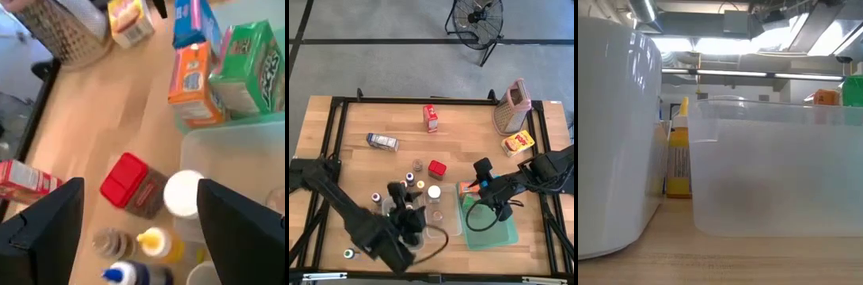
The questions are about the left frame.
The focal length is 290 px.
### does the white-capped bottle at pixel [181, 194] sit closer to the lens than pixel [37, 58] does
yes

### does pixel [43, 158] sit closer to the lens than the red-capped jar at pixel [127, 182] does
no

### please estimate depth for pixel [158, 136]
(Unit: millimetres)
466 mm

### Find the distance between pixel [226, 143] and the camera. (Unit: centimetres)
37.3 cm

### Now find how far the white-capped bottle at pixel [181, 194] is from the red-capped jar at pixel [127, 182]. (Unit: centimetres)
9.2 cm

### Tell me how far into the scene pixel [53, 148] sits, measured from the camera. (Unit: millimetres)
594 mm

